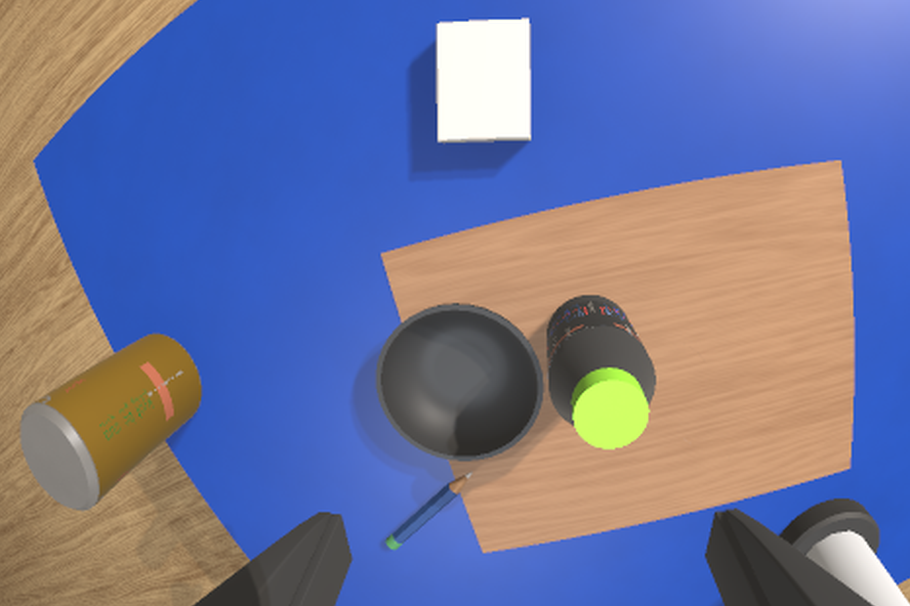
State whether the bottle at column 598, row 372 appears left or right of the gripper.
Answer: Right, as far as I can tell.
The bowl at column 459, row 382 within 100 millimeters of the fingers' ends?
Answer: Nope.
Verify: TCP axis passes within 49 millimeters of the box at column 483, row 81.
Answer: Nope.
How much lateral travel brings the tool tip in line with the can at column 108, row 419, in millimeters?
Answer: Maybe 224 millimeters left.
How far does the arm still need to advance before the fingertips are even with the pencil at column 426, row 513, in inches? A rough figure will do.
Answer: 8 inches ahead.
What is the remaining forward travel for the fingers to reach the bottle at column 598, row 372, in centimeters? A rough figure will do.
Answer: Something like 11 centimeters.
